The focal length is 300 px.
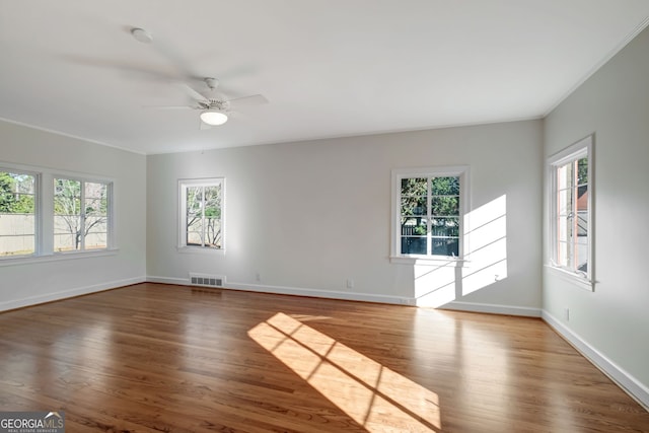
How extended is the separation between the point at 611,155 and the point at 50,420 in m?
4.78

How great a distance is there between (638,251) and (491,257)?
6.84 feet

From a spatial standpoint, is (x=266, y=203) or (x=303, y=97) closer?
(x=303, y=97)

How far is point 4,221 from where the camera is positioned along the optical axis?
4.40 meters

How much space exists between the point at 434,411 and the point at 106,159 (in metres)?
6.58

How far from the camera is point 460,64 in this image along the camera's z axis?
2793mm

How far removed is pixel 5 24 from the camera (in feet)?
7.34

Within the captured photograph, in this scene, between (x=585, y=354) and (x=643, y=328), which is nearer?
(x=643, y=328)

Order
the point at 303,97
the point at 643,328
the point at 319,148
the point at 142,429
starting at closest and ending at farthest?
1. the point at 142,429
2. the point at 643,328
3. the point at 303,97
4. the point at 319,148

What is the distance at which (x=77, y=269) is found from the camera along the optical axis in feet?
17.3

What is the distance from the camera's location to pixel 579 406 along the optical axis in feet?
7.20

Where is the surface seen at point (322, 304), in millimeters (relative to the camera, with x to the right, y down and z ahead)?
(-24, 1400, 4820)

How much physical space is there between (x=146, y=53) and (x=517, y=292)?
5.18 m

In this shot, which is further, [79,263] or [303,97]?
[79,263]

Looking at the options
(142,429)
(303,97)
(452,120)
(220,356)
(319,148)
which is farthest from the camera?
(319,148)

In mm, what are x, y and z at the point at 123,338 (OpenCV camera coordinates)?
(-2240, 1354, 3381)

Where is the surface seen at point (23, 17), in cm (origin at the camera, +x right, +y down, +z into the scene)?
(-214, -142, 216)

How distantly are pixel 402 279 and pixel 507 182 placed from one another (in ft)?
6.80

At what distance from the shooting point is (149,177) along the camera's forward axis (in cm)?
658

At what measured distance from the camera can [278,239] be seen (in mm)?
5539

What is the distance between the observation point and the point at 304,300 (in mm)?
5070

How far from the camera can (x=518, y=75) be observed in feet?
9.92

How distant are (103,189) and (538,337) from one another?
7387 mm
